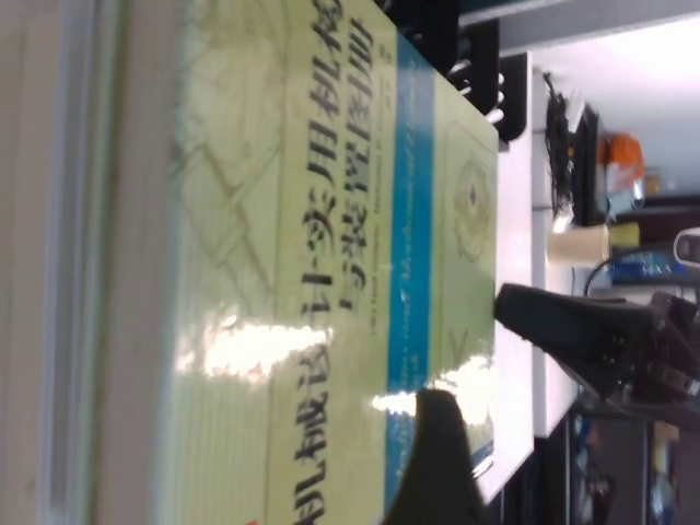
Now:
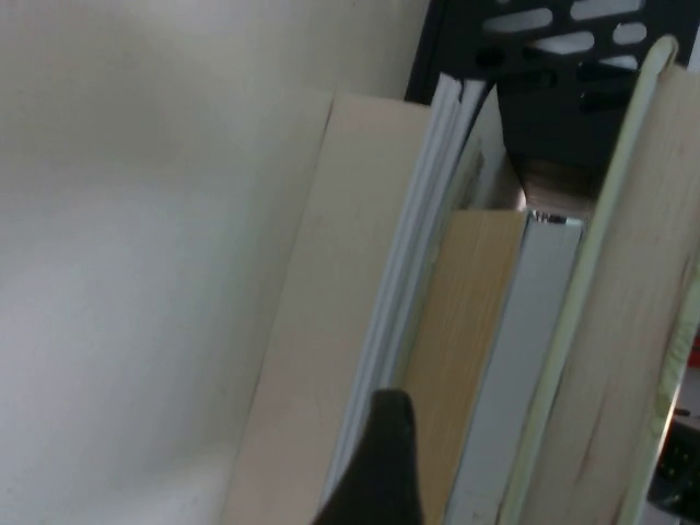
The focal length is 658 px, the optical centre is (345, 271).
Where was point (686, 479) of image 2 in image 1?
[615, 355]
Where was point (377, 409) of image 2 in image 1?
on the gripper
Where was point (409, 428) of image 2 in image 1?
on the gripper
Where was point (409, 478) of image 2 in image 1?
on the gripper
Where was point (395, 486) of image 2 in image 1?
on the gripper
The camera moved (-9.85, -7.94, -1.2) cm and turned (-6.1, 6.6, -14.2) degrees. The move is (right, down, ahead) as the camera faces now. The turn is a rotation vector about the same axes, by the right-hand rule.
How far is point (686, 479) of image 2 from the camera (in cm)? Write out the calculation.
Same point in image 1: (615, 355)
Lens distortion: small
With the camera's turn undone = (615, 355) rotated by (6.1, -6.6, 14.2) degrees = (509, 335)
Parallax in x = 509 - 686 = -177 px
Pixels from centre = 509 - 345 = 164 px
Depth = (focal length * move right - pixels from centre * move ahead) / parallax = (658 * (-9.85) - 164 * (-1.2)) / (-177) = (-6481.3 - (-196.8)) / (-177) = -6284.5 / (-177) = 35.5 cm
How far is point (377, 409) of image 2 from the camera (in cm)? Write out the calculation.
Same point in image 1: it moves with the camera, so can't triangulate
Estimated depth ≈ 10.1 cm
